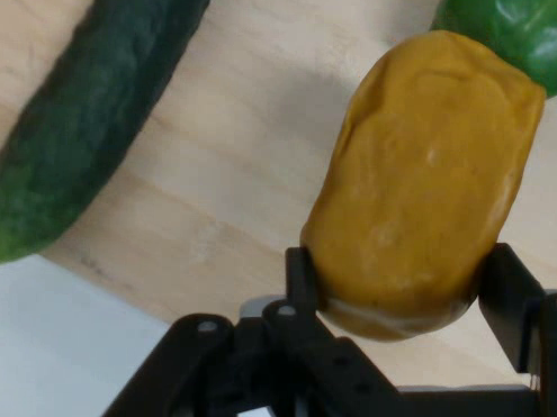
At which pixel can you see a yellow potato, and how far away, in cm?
(424,187), 17.1 cm

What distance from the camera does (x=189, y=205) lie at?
0.909ft

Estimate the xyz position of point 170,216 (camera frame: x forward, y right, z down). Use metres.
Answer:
(0.276, -0.044, 0.003)

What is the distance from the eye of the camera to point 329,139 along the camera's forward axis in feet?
0.93

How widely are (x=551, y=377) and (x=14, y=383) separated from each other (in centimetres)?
21.9

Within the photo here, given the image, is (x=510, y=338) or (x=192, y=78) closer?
(x=510, y=338)

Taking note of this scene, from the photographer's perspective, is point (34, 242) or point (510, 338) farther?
point (34, 242)

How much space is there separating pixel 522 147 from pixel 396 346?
0.415 feet

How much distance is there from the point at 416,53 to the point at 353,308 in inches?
2.75

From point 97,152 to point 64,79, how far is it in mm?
28

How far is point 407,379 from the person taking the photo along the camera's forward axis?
0.28 m

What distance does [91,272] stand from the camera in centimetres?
27.1

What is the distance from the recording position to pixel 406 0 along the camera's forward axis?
29.3 cm

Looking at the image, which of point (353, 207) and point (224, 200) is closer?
point (353, 207)

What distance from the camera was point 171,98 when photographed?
11.09 inches

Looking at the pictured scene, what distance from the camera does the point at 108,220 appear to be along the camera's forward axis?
0.27m

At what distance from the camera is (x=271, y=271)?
277mm

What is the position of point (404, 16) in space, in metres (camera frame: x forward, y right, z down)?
(0.293, 0.054, -0.083)
